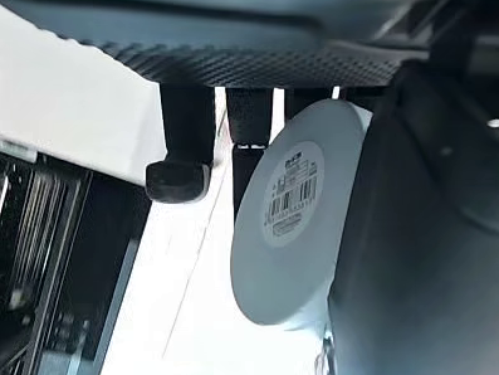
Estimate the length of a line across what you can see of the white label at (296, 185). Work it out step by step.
Actual span ≈ 2.8 cm
Opposite edges: (276, 246), (310, 143)
Span in pixels = √((310 - 276)² + (246 - 143)²) = 108 px
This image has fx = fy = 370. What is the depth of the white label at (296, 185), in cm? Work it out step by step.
Distance = focal length × actual span / span in pixels = 370 × 2.8 / 108 = 9.6 cm
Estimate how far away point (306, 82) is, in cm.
10.7
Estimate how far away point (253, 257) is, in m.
0.106
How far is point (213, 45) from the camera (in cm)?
7.1
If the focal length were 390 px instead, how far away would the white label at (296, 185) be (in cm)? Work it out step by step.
Distance = focal length × actual span / span in pixels = 390 × 2.8 / 108 = 10.1 cm
